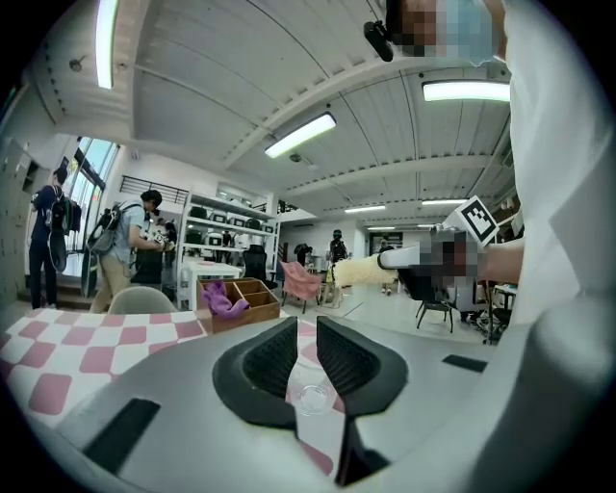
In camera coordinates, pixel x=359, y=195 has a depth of 398 cm.
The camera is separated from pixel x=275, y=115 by 154 cm.
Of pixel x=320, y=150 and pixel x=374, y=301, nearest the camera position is pixel x=320, y=150.
